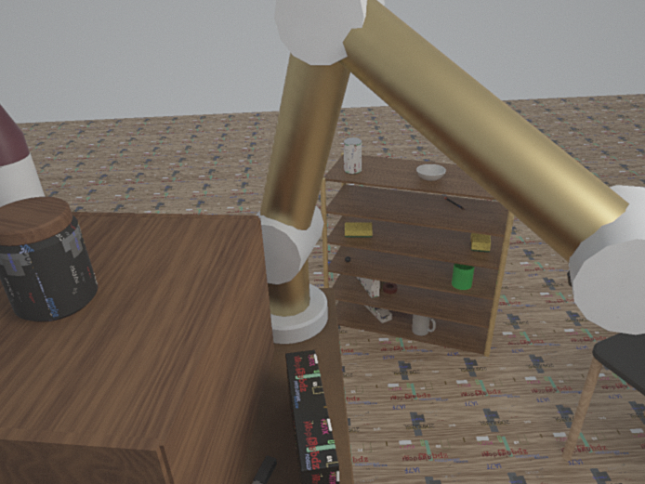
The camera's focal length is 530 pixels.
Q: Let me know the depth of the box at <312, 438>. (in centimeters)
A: 56.1 cm.
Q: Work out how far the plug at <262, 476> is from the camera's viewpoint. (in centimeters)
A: 60.9 cm.
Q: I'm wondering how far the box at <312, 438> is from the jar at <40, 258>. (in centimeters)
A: 32.4 cm.
